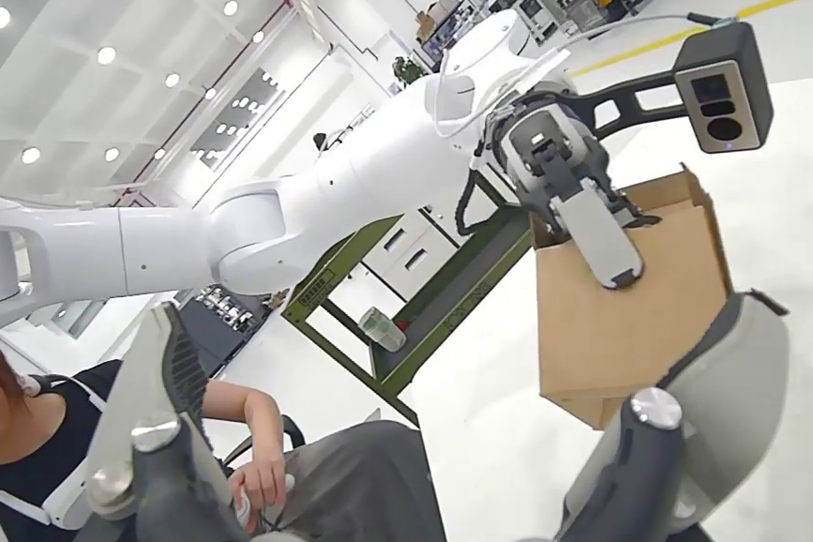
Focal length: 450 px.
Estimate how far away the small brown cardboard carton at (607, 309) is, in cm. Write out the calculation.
True span ≈ 8.8 cm
Edge pixels: (538, 333), (728, 269)
Span in the image = √((728 - 538)² + (333 - 269)²) = 200 px
Depth = focal length × true span / span in the image = 450 × 8.8 / 200 = 19.8 cm
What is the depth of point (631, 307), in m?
0.201
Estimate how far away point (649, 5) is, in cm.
366.6
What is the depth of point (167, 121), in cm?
612.3
